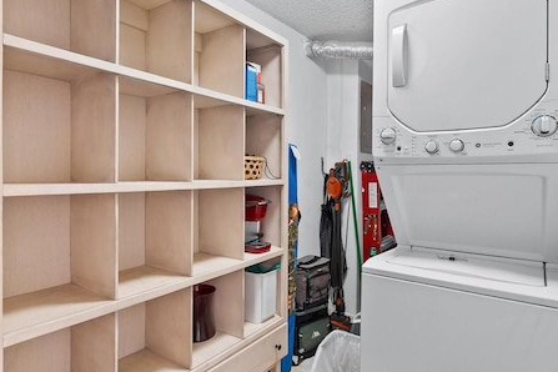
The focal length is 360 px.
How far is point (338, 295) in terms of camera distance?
3.27 meters

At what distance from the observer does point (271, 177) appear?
217 cm

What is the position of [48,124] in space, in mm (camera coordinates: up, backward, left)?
(251, -1469, 920)

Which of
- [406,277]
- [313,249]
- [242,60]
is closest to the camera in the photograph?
[406,277]

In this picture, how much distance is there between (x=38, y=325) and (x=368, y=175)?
2711 mm

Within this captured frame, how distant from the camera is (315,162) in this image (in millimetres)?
3200

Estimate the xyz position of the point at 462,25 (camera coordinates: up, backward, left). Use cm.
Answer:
(59, -127, -68)

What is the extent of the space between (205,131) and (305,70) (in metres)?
1.36

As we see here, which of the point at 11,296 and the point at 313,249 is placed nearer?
the point at 11,296

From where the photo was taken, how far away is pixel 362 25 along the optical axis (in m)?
2.73

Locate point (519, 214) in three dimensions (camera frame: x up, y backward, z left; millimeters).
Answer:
(-99, -1286, -873)

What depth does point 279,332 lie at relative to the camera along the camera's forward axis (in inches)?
84.6

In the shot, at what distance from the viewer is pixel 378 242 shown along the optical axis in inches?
130

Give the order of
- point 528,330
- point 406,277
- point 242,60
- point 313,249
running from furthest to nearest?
1. point 313,249
2. point 242,60
3. point 406,277
4. point 528,330

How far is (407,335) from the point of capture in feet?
4.36

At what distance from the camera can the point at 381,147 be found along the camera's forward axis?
1.50 m

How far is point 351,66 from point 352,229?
1516 mm

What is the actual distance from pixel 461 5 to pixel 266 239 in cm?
157

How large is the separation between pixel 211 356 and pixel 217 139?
1.07 meters

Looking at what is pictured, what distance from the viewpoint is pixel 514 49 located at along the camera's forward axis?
1173 mm

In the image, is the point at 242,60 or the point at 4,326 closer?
the point at 4,326

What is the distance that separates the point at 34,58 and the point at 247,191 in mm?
1321
